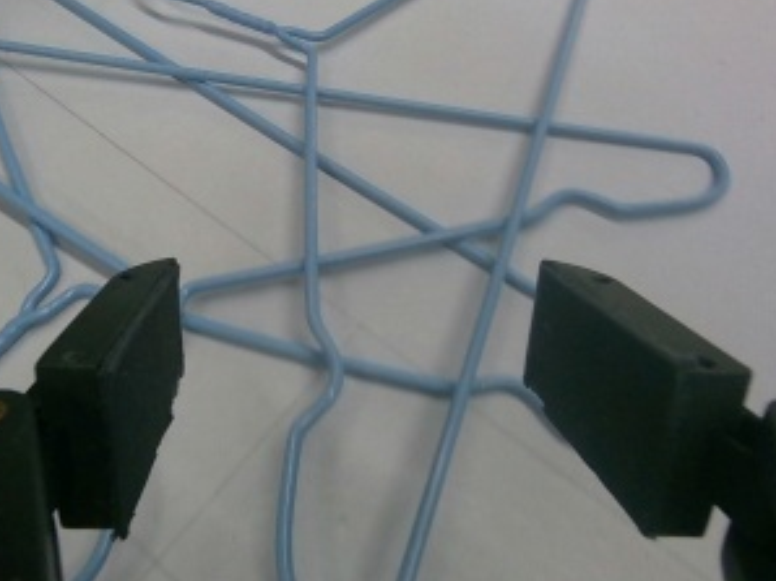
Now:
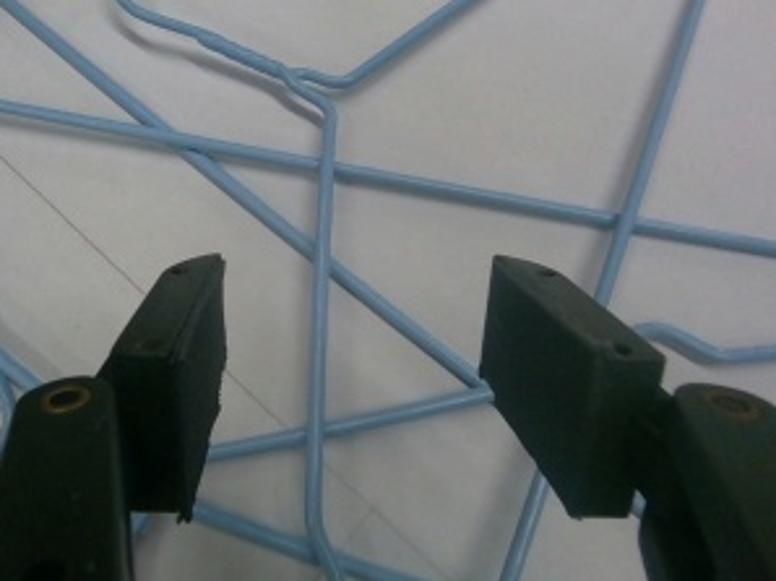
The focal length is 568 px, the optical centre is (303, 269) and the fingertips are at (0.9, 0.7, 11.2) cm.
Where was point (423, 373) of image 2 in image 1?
[393, 229]
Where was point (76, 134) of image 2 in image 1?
[107, 75]
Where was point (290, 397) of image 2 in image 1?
[285, 247]
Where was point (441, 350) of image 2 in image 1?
[407, 211]
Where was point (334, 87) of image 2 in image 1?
[314, 40]
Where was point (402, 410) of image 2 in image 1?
[377, 248]
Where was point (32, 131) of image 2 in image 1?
[71, 75]
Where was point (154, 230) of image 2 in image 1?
[173, 139]
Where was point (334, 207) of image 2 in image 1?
[318, 119]
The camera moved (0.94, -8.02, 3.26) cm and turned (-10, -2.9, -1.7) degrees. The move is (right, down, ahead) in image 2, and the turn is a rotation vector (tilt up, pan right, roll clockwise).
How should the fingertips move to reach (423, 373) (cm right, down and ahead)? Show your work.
Same point in image 1: (393, 229)
Lens distortion: small
Without the rotation = (393, 229) rotated by (10, 2.9, 1.7) degrees = (428, 129)
Shift in y = 129 − 373 = -244 px
Pixels from centre = 129 − 269 = -140 px
Depth = (focal length × move down − pixels from centre × move ahead) ÷ shift = (568 × (-8.02) − (-140) × 3.26) ÷ (-244) = (-4555.36 − (-456.4)) ÷ (-244) = -4098.96 ÷ (-244) = 16.8 cm
Right of the camera = (x − centre x) × depth ÷ focal length = (423 − 303) × 16.8 ÷ 568 = 3.5 cm
Down from the camera = (y − centre y) × depth ÷ focal length = (373 − 269) × 16.8 ÷ 568 = 3.1 cm
From the fingertips = (right, down, depth) − fingertips = (3.5, 3.1, 16.8) − (0.9, 0.7, 11.2) = (2.6, 2.4, 5.6) cm
Between the fingers? no
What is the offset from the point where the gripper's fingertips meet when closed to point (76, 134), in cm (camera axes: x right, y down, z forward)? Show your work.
Same point in image 1: (107, 75)
Lens distortion: small
Without the rotation = (107, 75) rotated by (10, 2.9, 1.7) degrees = (132, -45)
Shift in y = -45 − 134 = -179 px
Pixels from centre = -45 − 269 = -314 px
Depth = (focal length × move down − pixels from centre × move ahead) ÷ shift = (568 × (-8.02) − (-314) × 3.26) ÷ (-179) = (-4555.36 − (-1023.64)) ÷ (-179) = -3531.72 ÷ (-179) = 19.7 cm
Right of the camera = (x − centre x) × depth ÷ focal length = (76 − 303) × 19.7 ÷ 568 = -7.9 cm
Down from the camera = (y − centre y) × depth ÷ focal length = (134 − 269) × 19.7 ÷ 568 = -4.7 cm
From the fingertips = (right, down, depth) − fingertips = (-7.9, -4.7, 19.7) − (0.9, 0.7, 11.2) = (-8.8, -5.4, 8.5) cm
Between the fingers? no
